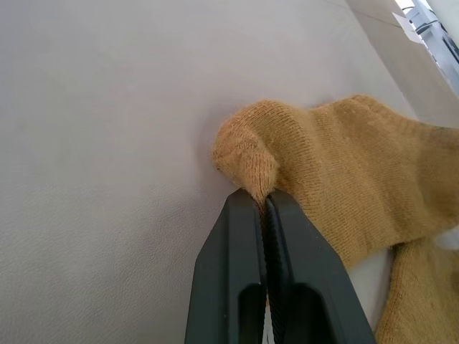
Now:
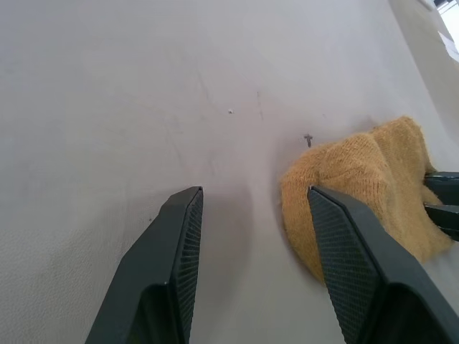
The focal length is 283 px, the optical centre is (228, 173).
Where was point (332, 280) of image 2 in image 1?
on the gripper
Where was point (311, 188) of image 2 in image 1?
moved
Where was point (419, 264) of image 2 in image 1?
on the gripper
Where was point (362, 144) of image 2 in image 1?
moved
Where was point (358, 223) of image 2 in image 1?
on the gripper
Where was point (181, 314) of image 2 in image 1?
on the gripper
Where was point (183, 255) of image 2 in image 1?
on the gripper
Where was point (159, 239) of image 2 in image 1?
on the gripper
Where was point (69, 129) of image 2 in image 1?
out of view
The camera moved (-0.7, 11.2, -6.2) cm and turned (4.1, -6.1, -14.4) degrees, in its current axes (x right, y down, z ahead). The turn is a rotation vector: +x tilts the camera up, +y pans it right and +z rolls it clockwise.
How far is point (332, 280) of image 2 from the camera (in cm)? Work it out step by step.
In image 1: it moves with the camera, so can't triangulate
Estimated depth ≈ 8.7 cm
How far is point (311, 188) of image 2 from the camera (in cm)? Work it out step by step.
In image 1: it moved, so can't triangulate
Estimated depth ≈ 11.5 cm
